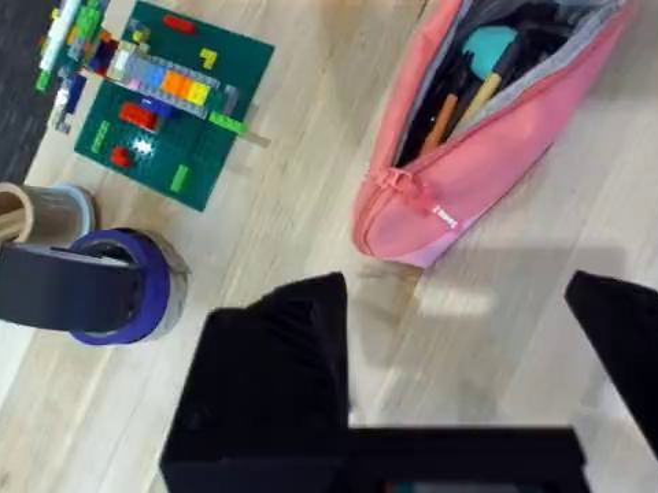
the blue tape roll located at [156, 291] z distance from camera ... 0.410m
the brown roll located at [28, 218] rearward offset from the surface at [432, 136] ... 0.070m
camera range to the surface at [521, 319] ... 0.362m
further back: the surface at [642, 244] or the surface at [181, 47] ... the surface at [181, 47]
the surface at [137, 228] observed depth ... 0.471m
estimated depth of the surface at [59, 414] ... 0.478m
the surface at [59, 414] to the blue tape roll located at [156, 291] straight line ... 0.181m
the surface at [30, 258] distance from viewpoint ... 0.340m
